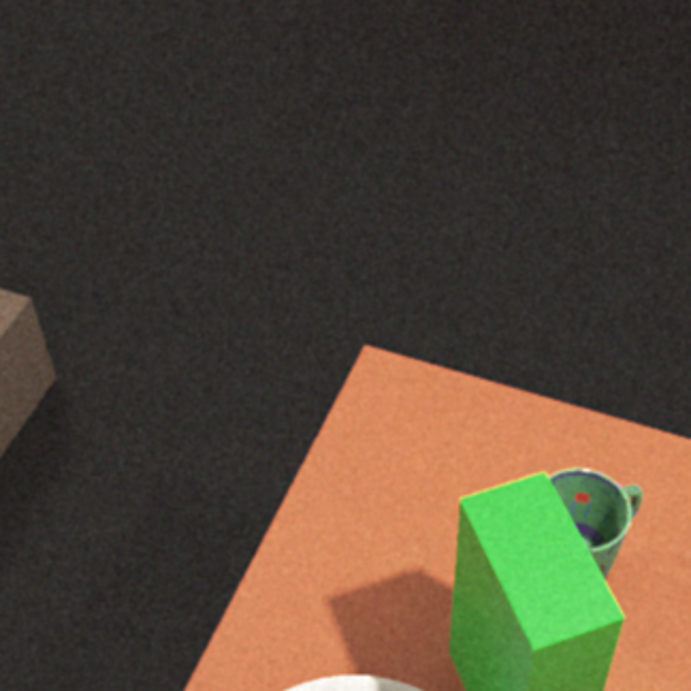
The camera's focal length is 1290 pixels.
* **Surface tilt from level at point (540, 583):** 0°
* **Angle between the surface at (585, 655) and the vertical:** 0°
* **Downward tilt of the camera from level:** 49°
